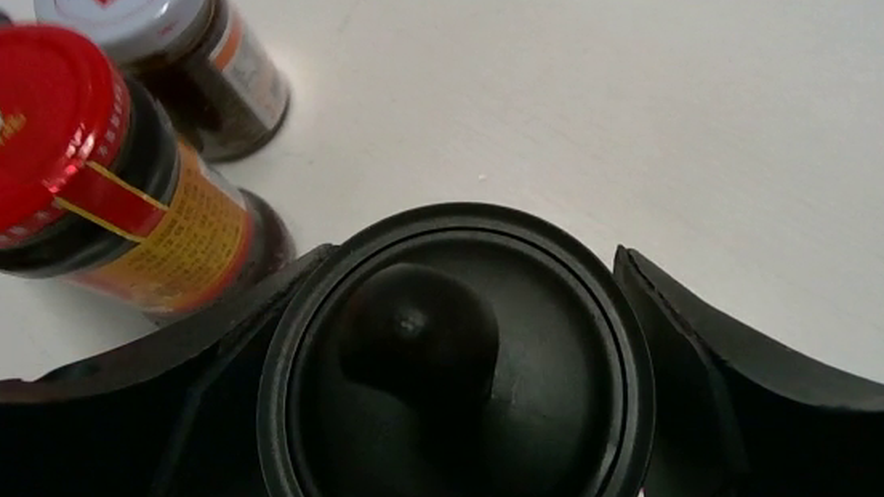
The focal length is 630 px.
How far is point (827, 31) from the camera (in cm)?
31.2
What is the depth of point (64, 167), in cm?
15.6
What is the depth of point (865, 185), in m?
0.277
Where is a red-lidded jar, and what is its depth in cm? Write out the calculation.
Position in the image: (108, 204)
Opposite edges: (20, 274), (167, 117)
Apparent span = sqrt((167 - 20)^2 + (274 - 117)^2) = 215 px
Physical span: about 5.7 cm
Depth = focal length * physical span / apparent span = 630 * 5.7 / 215 = 16.7 cm
